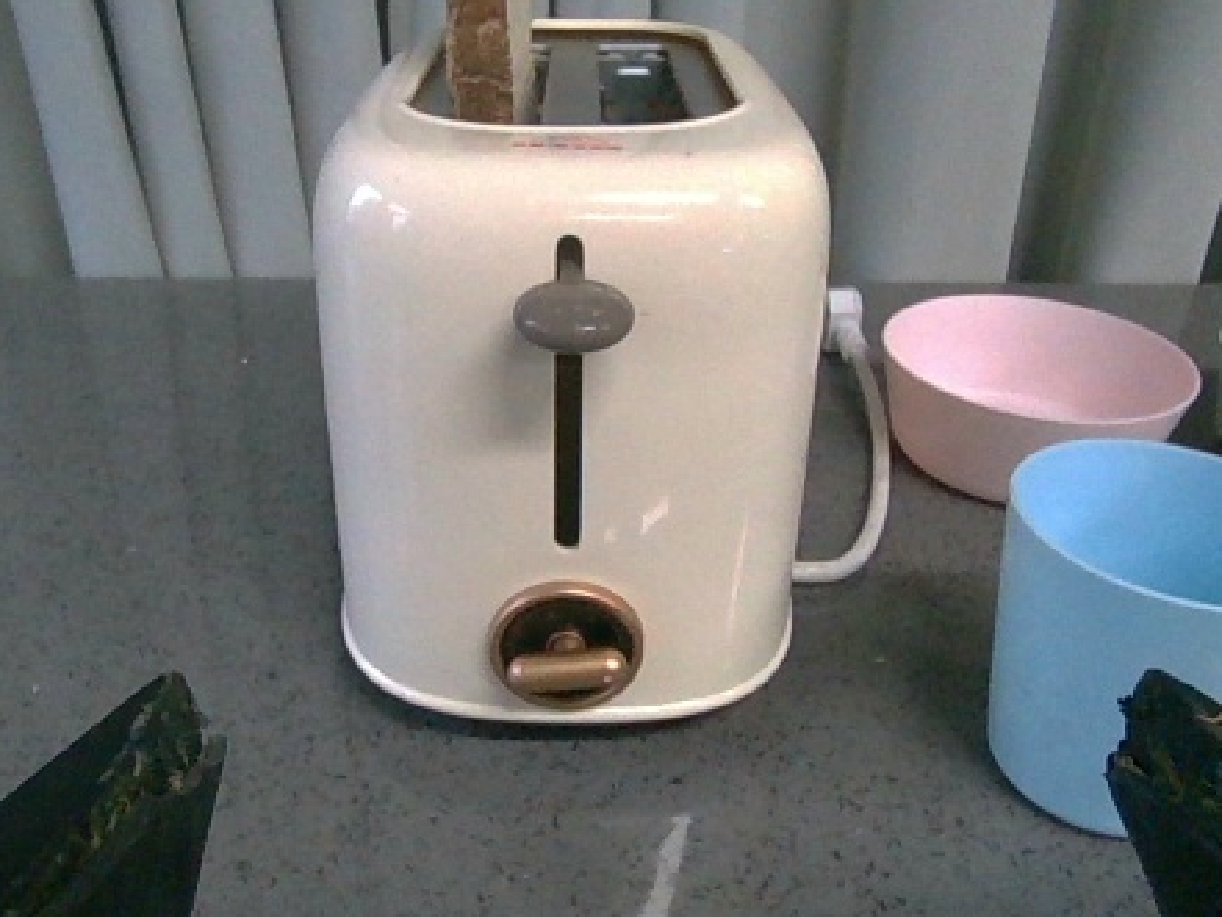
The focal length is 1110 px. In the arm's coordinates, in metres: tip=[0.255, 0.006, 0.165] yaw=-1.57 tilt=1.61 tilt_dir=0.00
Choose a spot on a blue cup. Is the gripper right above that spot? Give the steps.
Blue cup: at (1156, 621)
Going straight down, the gripper lands: below the image
Error right in the image ≈ 0.125 m
Error up in the image ≈ 0.112 m
Image right, in the arm's axes = (cos(yaw), sin(yaw)) = (cos(-1.57), sin(-1.57)) = (0.001, -1.000)
Image up, in the arm's axes = (-sin(yaw), cos(yaw)) = (1.000, 0.001)
Move = error right × image right + error up × image up = 0.125 × (0.001, -1.000) + 0.112 × (1.000, 0.001) = (0.112, -0.125) m
Target = tip + move = (0.255, 0.006) + (0.112, -0.125) = (0.367, -0.119) m
Length of the move = √(0.112² + (-0.125)²) = 0.168 m
Lined up (within 0.02 m)? 0.168 ≥ 0.02, so no
